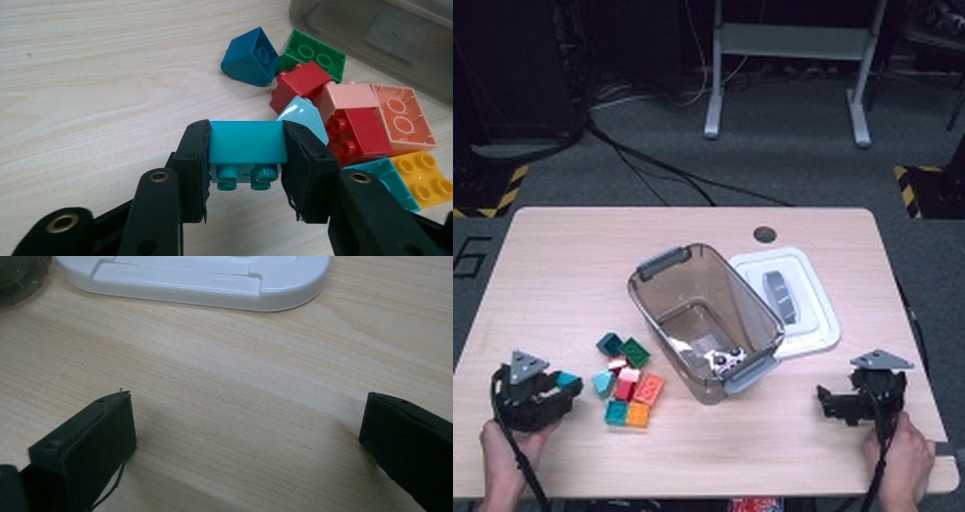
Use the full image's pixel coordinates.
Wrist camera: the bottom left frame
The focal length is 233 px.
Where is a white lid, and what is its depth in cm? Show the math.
Pixel: (214, 277)
Edge pixels: (73, 284), (325, 284)
Size in pixels = 325 - 73 = 252 px
Actual size ≈ 14.7 cm
Distance = focal length × actual size / size in pixels = 233 × 14.7 / 252 = 13.6 cm
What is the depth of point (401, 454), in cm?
6.8
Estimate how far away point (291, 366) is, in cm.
11.4
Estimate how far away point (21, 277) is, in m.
0.14
